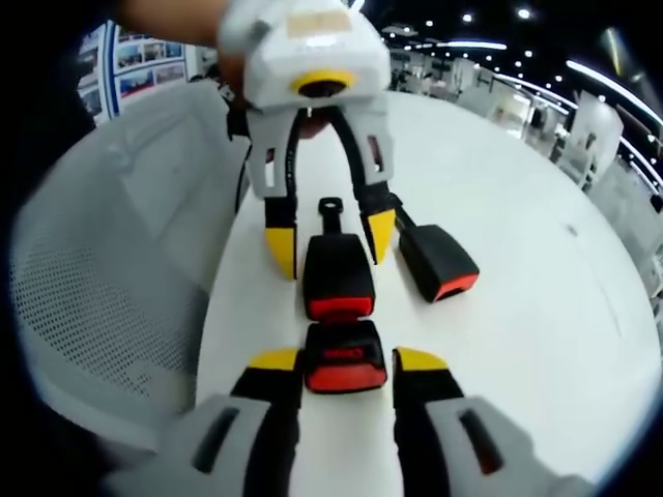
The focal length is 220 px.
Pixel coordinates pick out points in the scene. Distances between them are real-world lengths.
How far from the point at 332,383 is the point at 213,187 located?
10.59 inches

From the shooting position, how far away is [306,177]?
0.305 meters

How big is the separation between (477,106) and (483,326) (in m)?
1.664

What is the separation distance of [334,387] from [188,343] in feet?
0.445

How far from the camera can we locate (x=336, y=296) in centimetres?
14.3

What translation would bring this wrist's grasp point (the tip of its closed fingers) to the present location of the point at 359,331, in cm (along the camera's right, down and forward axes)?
(1.0, -1.3, 0.5)

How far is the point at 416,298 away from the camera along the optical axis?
0.176 m

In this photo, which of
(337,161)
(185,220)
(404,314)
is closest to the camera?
(404,314)

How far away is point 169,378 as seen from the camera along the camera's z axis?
0.112 metres

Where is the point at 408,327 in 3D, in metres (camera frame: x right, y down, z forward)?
(0.055, 0.057, 0.159)

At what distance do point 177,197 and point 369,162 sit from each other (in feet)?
0.651

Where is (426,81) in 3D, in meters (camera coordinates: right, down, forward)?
(2.036, -4.004, 3.586)

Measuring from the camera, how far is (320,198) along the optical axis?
269mm

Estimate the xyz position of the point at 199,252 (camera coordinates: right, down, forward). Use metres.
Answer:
(-0.152, -0.002, 0.207)

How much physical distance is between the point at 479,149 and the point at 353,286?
1.942ft

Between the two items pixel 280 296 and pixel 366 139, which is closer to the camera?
pixel 366 139

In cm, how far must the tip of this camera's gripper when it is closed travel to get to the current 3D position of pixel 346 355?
0.9

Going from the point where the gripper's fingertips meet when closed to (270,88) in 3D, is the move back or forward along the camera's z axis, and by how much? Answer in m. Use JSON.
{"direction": "back", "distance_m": 0.050}

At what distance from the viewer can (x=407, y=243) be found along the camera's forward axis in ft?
0.633

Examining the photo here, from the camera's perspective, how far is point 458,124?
0.673 m

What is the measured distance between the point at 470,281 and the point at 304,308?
0.143 m

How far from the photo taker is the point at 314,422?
0.111 metres

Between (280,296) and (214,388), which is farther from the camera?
(280,296)

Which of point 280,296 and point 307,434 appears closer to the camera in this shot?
point 307,434

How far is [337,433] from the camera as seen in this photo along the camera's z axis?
0.350 feet

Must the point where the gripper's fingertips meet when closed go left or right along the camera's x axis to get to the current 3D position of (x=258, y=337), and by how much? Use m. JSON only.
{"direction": "left", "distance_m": 0.065}

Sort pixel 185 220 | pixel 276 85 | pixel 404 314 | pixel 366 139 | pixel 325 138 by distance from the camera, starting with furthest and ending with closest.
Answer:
pixel 325 138 > pixel 185 220 > pixel 404 314 > pixel 366 139 > pixel 276 85
